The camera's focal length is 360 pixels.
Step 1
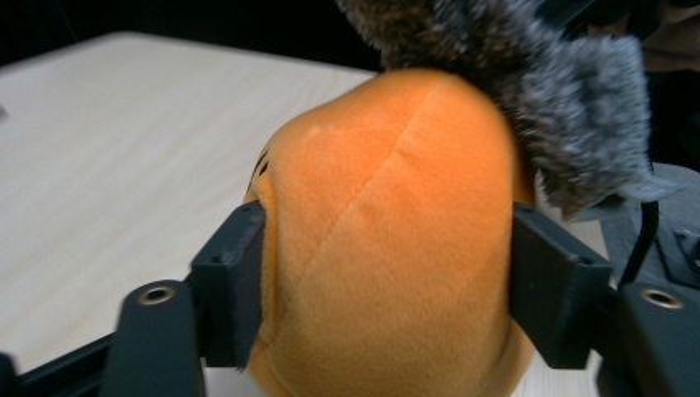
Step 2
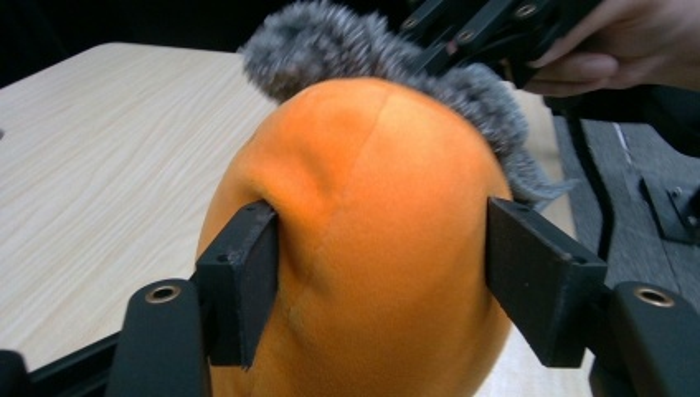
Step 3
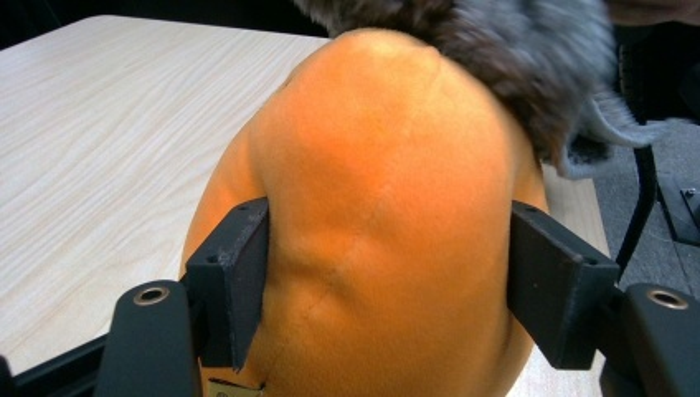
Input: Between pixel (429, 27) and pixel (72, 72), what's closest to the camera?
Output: Pixel (429, 27), I think.
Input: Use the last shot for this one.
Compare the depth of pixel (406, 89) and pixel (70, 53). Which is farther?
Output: It would be pixel (70, 53).
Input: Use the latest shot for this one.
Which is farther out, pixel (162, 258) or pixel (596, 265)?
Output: Pixel (162, 258) is farther.
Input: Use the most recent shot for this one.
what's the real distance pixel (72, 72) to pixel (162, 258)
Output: Around 295 millimeters.
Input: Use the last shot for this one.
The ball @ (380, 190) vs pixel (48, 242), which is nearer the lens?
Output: The closer one is the ball @ (380, 190).
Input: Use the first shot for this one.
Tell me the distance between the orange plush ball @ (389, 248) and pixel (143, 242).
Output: Close to 193 millimeters.
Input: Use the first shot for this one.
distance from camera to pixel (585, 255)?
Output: 69 millimeters or so.
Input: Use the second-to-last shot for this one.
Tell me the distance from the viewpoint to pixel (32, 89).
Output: The camera is 410 millimeters from pixel (32, 89).
